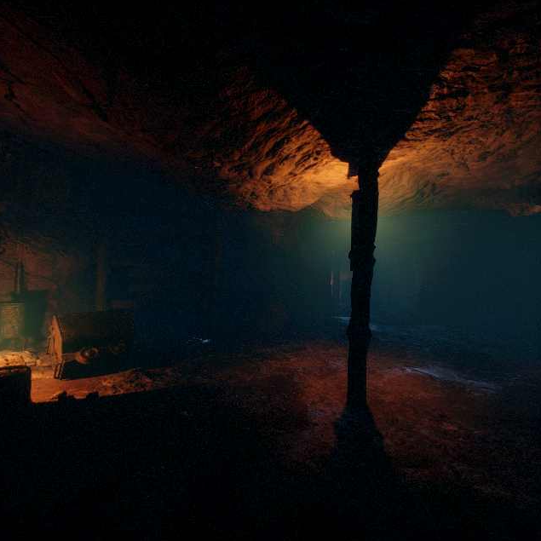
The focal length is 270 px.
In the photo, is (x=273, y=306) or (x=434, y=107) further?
(x=273, y=306)

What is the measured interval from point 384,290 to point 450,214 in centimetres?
1329

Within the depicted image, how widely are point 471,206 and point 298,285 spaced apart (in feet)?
24.6

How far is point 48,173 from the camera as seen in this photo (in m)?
7.29

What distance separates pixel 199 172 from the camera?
5.53 m

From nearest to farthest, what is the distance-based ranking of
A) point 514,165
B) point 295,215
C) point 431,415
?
1. point 431,415
2. point 514,165
3. point 295,215

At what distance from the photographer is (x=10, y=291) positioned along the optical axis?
304 inches

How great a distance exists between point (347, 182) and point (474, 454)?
6.33 m

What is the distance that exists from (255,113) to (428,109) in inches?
96.7

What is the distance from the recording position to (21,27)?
8.86 feet

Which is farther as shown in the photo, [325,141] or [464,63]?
[325,141]

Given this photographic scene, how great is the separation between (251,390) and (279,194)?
5.05 metres

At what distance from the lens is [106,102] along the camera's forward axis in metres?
3.58

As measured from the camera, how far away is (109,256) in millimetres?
8575

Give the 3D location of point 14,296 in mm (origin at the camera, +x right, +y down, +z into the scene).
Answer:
(-7054, 701, 7504)

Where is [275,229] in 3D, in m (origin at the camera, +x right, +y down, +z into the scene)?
(0.19, -1.61, 10.72)

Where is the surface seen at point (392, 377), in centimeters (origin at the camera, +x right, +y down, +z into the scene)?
(288, 253, 645)

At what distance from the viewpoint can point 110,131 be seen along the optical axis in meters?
4.95

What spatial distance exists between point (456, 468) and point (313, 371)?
11.5 feet

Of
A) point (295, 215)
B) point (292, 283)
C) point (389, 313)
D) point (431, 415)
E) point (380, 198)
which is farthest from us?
point (389, 313)

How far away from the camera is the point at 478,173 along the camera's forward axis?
22.2ft

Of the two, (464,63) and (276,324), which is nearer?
(464,63)

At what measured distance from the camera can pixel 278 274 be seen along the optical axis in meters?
13.6
